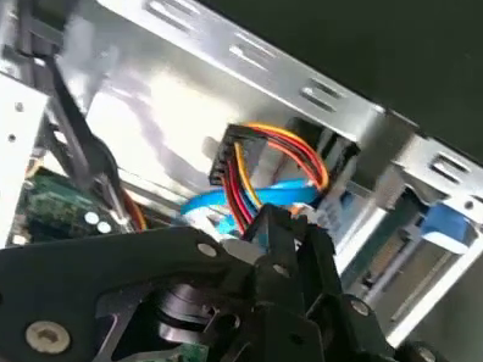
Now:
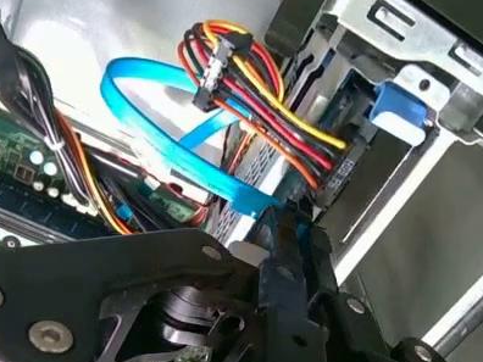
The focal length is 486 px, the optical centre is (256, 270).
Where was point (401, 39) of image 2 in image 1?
[455, 182]
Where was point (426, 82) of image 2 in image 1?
[470, 203]
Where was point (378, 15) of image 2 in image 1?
[437, 165]
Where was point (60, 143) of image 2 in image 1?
[126, 216]
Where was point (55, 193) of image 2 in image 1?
hidden
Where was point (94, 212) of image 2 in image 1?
hidden
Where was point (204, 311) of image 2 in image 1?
moved
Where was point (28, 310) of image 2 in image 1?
on the gripper
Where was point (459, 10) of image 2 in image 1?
out of view
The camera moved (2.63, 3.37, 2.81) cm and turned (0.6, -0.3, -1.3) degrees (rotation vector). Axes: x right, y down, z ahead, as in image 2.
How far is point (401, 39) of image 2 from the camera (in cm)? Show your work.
In image 1: (455, 182)
Lens distortion: small
Corrected for the turn = (455, 182) rotated by (-0.6, 0.3, 1.3) degrees = (460, 192)
Shift in y = 192 - 39 = 153 px
Pixels from centre = 192 - 270 = -78 px
Depth = (focal length * move down - pixels from centre * move ahead) / shift = (486 * 3.37 - (-78) * 2.81) / 153 = (1637.82 - (-219.18)) / 153 = 1857 / 153 = 12.1 cm
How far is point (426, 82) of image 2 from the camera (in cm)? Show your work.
In image 1: (470, 203)
Lens distortion: small
Corrected for the turn = (470, 203) rotated by (-0.6, 0.3, 1.3) degrees = (474, 213)
Shift in y = 213 - 82 = 131 px
Pixels from centre = 213 - 270 = -57 px
Depth = (focal length * move down - pixels from centre * move ahead) / shift = (486 * 3.37 - (-57) * 2.81) / 131 = (1637.82 - (-160.17)) / 131 = 1797.99 / 131 = 13.7 cm
